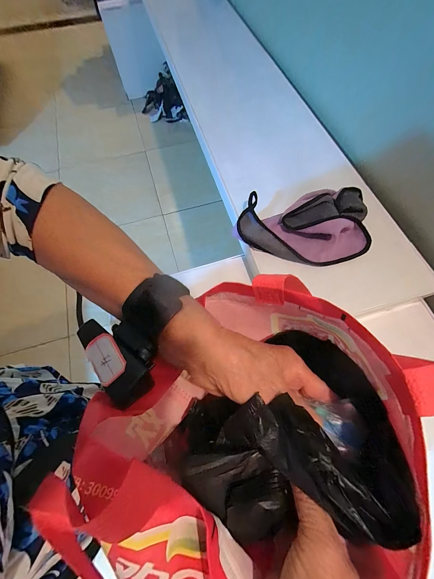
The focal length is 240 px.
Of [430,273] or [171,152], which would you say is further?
[171,152]

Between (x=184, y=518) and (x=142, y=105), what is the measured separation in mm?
2114

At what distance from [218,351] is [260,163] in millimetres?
1285

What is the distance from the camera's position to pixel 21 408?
1.040 ft

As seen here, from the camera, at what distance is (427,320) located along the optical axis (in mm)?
446

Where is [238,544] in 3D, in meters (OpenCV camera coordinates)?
(0.015, 0.174, 0.161)

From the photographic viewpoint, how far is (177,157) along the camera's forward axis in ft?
5.028

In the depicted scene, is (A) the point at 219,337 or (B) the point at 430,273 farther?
(B) the point at 430,273

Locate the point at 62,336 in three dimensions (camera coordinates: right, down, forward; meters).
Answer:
(-0.726, 0.220, 1.107)

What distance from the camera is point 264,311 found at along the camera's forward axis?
0.231m

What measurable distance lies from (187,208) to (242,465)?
4.706 feet

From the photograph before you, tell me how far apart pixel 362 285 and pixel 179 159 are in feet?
4.830

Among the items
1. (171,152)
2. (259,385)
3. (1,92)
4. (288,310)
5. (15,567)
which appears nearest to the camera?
(259,385)

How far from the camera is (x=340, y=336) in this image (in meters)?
0.203

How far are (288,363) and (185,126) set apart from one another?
1792 mm

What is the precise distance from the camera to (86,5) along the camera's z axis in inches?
57.32

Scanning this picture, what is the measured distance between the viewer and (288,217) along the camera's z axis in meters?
0.448

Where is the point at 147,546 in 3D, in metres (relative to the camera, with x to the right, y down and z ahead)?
(-0.041, 0.150, 0.138)

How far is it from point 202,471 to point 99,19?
214.3 cm

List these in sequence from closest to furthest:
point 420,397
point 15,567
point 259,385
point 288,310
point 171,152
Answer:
point 420,397 < point 259,385 < point 288,310 < point 15,567 < point 171,152

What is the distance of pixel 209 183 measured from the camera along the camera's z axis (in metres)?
1.457

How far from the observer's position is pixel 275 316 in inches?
9.14
